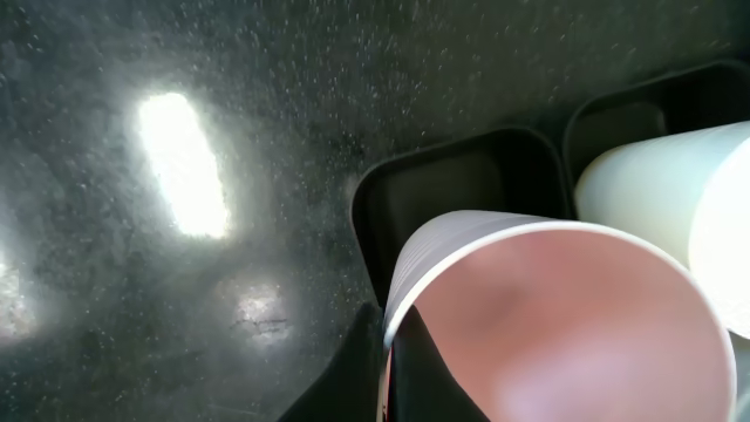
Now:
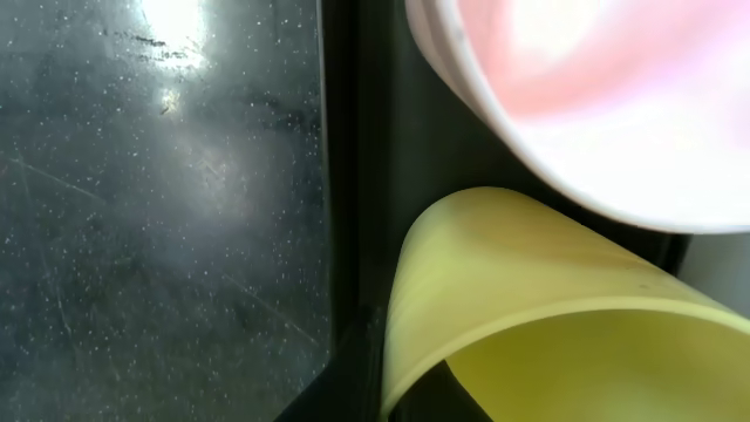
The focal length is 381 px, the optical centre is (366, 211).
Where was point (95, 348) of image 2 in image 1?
out of view
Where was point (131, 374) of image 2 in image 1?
out of view
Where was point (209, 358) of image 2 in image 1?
out of view
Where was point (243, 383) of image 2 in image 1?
out of view
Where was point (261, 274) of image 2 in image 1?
out of view
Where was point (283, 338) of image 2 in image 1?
out of view
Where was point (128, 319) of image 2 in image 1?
out of view
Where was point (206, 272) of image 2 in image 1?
out of view
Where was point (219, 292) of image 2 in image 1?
out of view
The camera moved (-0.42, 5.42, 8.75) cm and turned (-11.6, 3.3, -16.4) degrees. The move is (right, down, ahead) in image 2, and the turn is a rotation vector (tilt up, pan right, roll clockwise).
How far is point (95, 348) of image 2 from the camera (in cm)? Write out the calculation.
Same point in image 1: out of view, so can't triangulate
Depth by eye ≈ 14.9 cm
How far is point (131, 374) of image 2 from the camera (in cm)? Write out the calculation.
Same point in image 1: out of view, so can't triangulate
Depth by eye ≈ 15.5 cm
